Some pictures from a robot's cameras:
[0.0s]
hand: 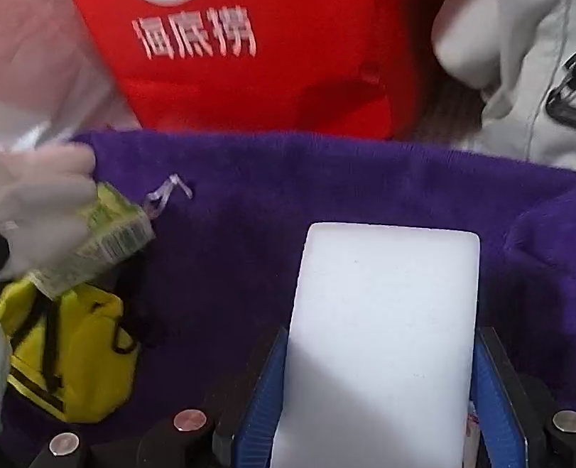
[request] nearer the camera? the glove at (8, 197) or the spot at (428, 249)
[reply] spot at (428, 249)
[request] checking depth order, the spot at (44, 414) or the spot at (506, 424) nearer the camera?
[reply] spot at (506, 424)
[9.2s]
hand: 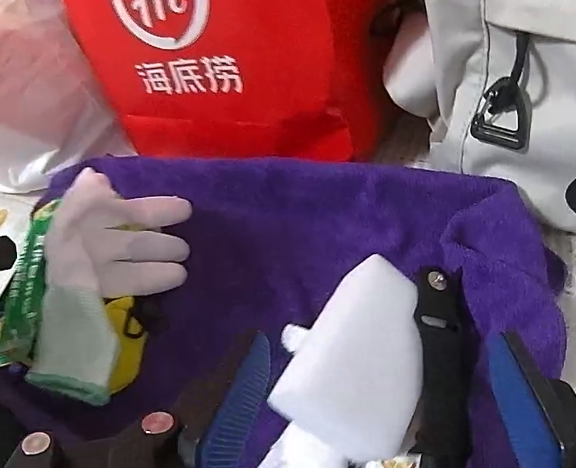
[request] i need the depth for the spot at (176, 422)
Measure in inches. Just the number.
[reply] 3.1
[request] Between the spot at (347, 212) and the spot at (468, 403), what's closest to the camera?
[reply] spot at (468, 403)
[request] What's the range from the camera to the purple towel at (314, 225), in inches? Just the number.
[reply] 11.0
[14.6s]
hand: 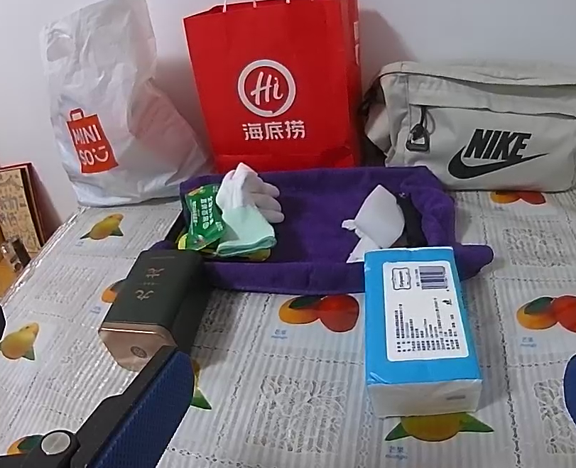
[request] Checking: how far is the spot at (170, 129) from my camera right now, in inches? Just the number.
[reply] 25.5
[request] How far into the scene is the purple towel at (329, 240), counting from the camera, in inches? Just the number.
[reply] 21.2
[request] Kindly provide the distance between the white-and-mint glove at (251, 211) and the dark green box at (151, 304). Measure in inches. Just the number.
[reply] 6.8
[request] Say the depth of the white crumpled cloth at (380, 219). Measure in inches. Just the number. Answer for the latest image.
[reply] 19.0
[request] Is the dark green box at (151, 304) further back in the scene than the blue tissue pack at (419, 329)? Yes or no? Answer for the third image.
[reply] yes
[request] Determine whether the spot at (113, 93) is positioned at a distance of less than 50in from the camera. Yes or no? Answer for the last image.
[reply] yes
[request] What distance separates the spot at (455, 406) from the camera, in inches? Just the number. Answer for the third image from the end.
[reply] 3.8
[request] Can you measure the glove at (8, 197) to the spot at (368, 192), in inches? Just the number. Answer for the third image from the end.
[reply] 6.9
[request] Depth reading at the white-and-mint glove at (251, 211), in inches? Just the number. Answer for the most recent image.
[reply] 20.6
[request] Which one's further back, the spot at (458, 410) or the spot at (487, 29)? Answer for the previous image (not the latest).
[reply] spot at (487, 29)
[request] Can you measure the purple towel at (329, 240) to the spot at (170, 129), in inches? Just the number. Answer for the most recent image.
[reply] 12.1
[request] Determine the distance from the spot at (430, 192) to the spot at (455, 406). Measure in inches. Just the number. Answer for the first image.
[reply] 4.9
